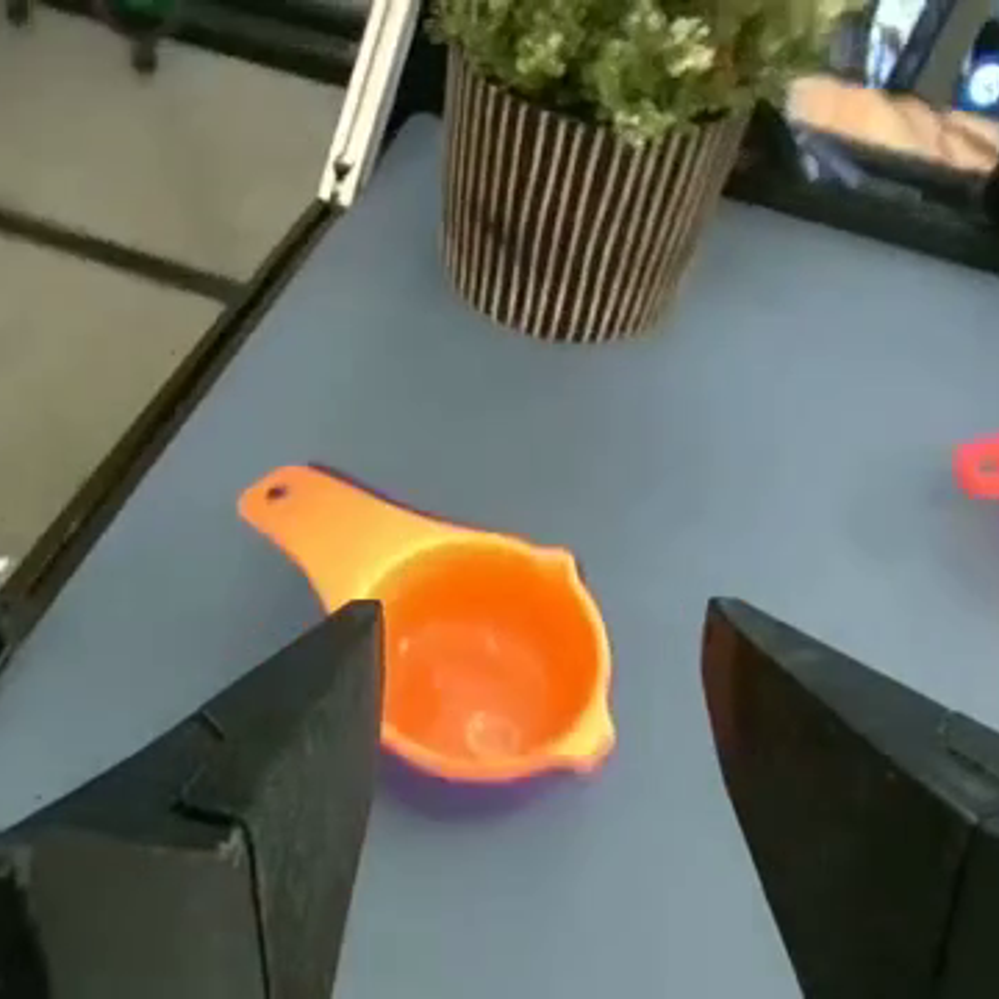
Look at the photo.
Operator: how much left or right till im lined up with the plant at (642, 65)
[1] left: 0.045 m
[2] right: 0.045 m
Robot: [2] right: 0.045 m
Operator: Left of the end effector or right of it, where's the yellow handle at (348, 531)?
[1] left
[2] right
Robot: [1] left
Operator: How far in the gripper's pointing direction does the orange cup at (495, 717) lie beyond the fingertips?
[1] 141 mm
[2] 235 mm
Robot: [1] 141 mm
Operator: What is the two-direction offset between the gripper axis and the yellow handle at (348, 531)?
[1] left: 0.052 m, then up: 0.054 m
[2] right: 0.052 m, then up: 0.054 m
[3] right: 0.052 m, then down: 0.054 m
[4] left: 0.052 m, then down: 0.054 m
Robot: [4] left: 0.052 m, then down: 0.054 m
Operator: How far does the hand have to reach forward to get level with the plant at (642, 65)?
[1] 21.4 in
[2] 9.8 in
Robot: [2] 9.8 in
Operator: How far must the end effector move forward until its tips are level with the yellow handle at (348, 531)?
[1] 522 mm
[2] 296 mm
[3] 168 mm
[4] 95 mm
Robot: [3] 168 mm
